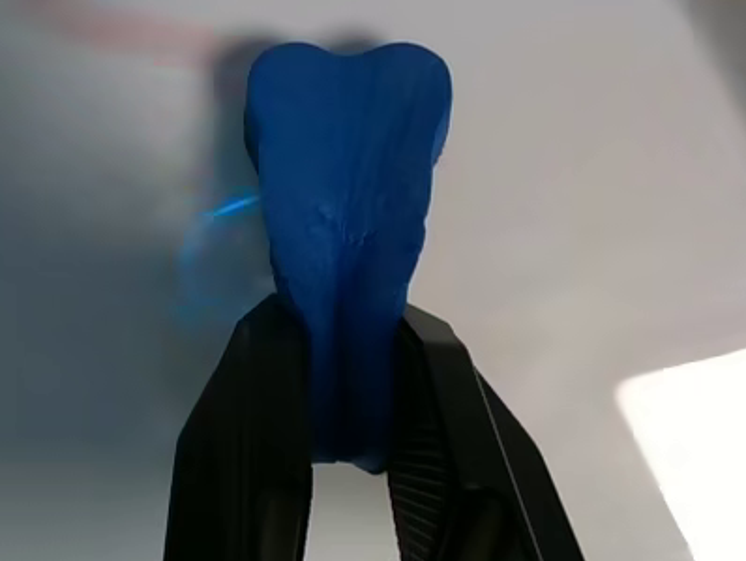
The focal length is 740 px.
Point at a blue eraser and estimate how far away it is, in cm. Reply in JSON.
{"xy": [347, 248], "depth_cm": 11.9}
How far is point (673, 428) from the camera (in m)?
0.174
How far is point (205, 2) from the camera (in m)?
0.151
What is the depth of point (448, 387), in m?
0.101
